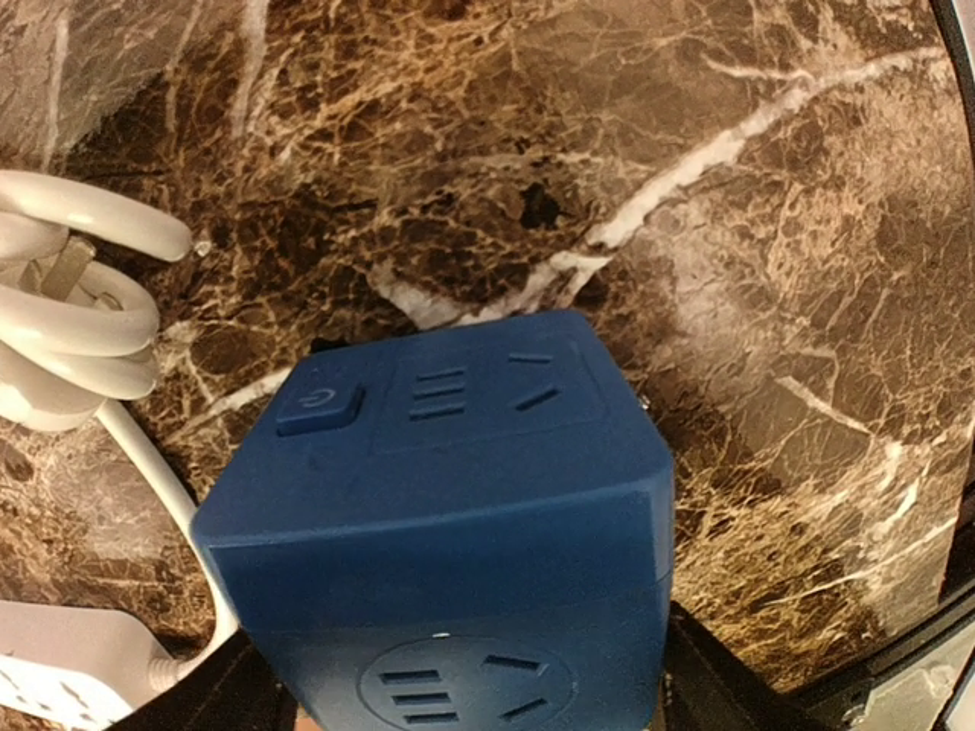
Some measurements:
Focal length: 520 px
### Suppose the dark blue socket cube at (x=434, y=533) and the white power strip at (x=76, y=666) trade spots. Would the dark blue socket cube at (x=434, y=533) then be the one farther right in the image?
No.

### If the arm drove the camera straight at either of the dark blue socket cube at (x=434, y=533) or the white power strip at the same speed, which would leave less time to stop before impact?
The dark blue socket cube.

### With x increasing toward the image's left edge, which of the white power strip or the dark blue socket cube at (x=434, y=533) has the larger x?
The white power strip.

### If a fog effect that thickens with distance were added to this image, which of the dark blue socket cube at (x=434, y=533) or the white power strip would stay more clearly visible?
The dark blue socket cube.

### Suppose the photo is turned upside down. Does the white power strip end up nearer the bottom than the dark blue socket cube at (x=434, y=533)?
No.

